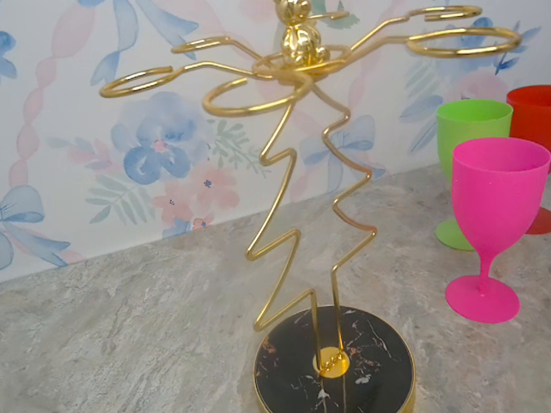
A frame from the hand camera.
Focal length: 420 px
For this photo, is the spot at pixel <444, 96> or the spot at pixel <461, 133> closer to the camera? the spot at pixel <461, 133>
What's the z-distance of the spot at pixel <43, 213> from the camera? 663mm
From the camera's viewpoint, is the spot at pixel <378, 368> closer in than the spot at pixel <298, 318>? yes
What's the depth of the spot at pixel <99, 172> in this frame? 661mm
